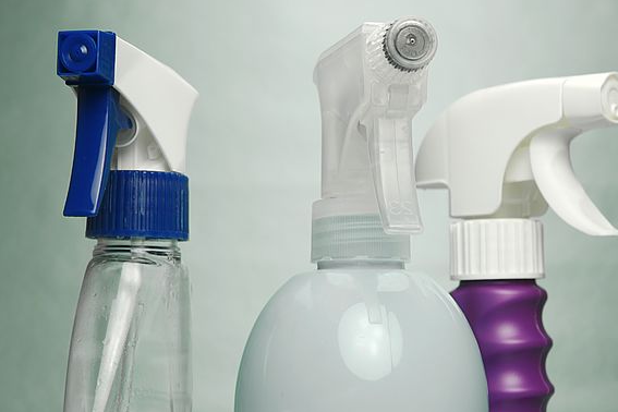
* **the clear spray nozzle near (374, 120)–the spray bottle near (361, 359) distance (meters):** 0.09
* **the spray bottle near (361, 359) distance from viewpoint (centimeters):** 53
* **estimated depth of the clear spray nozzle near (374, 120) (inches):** 22
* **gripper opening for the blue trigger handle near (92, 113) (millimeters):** 17
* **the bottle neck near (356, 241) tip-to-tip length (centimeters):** 4
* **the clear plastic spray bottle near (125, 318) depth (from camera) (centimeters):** 56
